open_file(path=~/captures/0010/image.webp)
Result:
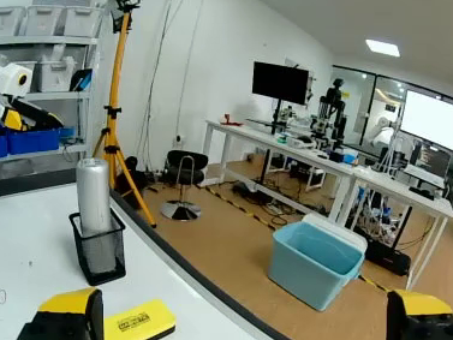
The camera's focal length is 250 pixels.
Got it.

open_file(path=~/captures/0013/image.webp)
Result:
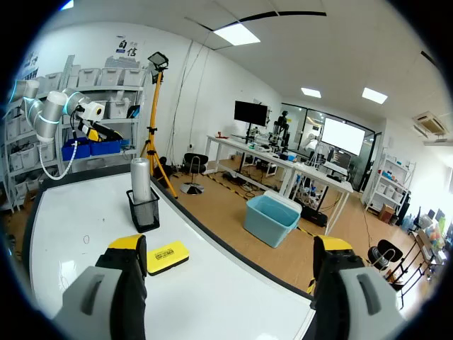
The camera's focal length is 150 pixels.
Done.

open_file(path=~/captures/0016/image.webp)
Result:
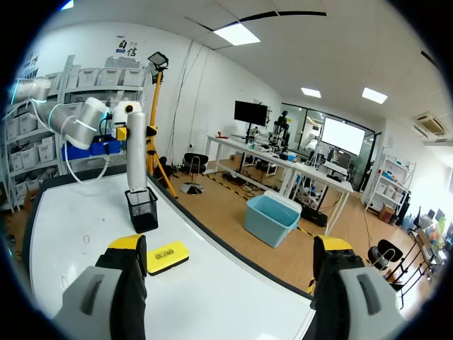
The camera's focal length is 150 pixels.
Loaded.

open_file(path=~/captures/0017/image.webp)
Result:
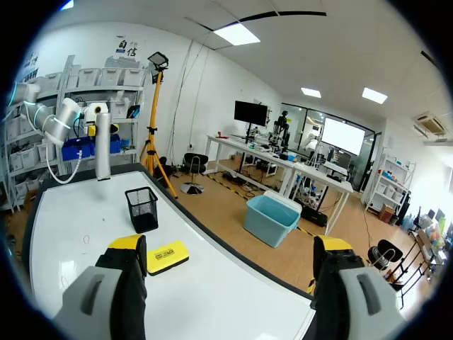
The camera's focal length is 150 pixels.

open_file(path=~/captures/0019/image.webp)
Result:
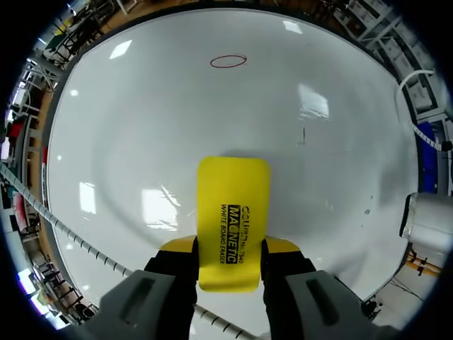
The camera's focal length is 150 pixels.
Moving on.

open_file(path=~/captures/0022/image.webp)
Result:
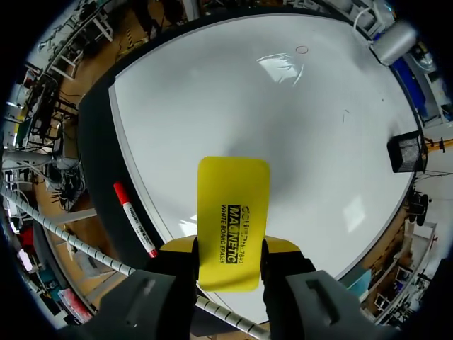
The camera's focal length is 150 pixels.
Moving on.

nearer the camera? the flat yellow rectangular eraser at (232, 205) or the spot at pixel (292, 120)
the flat yellow rectangular eraser at (232, 205)

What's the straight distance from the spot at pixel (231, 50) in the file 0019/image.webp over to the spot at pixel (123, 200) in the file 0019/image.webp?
~21cm

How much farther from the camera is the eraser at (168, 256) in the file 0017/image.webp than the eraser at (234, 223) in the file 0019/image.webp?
18cm

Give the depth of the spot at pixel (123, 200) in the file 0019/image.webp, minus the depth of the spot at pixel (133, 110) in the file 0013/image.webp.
-139cm

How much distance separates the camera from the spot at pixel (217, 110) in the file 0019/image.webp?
~13cm

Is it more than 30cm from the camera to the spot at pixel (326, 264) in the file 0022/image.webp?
no

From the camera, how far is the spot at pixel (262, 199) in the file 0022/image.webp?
~9cm

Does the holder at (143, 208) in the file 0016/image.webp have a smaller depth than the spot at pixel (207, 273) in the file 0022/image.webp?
no

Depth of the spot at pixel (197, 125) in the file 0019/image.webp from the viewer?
~13cm

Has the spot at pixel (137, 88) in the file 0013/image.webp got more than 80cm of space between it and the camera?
yes

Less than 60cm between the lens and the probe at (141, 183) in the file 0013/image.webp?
yes

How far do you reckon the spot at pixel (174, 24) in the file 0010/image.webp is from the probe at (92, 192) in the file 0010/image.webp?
~279cm

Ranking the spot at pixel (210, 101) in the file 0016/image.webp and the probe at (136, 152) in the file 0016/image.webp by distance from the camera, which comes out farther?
the spot at pixel (210, 101) in the file 0016/image.webp

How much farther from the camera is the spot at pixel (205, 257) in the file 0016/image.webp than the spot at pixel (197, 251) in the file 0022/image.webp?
23cm

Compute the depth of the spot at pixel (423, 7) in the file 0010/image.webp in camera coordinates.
~179cm

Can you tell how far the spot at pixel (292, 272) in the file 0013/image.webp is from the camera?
~106cm

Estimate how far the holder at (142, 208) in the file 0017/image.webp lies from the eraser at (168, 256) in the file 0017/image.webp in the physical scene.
~13cm

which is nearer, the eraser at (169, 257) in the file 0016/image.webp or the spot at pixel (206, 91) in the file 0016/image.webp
the eraser at (169, 257) in the file 0016/image.webp

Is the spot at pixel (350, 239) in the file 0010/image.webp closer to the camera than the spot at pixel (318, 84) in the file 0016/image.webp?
yes

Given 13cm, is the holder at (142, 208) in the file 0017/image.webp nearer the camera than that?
no

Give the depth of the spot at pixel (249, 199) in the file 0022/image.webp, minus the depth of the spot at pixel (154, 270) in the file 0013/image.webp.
-13cm

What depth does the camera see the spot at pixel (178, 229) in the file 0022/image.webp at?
~19cm

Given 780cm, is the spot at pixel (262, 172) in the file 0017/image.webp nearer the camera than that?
yes

